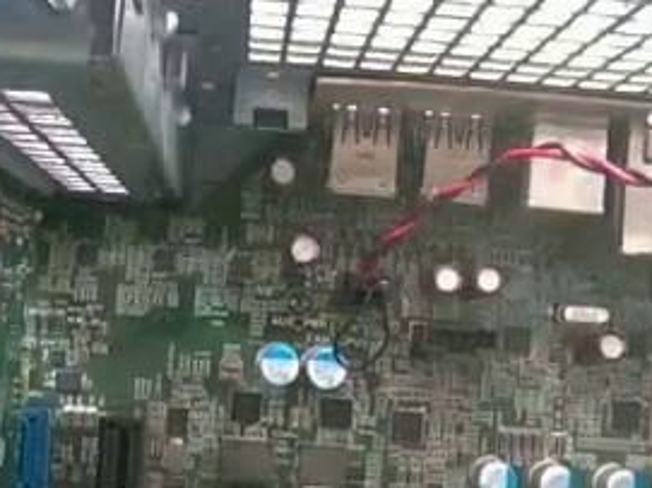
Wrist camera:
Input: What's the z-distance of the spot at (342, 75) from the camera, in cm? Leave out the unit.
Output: 16.5
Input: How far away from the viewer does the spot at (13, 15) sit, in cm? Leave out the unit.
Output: 8.7
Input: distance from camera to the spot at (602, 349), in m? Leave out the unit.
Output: 0.190
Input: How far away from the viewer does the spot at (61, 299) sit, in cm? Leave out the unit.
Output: 19.3
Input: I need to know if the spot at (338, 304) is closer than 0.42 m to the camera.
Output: yes
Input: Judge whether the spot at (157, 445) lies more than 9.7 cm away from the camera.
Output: yes
